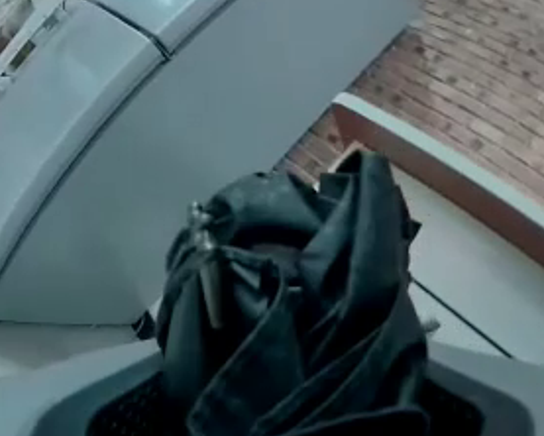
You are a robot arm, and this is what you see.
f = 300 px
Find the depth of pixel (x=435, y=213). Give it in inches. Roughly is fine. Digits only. 10
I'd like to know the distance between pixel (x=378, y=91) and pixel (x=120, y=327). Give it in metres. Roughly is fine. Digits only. 1.12
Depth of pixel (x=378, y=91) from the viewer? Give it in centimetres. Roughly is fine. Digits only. 90
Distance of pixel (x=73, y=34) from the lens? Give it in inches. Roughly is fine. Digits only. 21
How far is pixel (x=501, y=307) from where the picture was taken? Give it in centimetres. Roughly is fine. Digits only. 21
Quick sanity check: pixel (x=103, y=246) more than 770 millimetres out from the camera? No
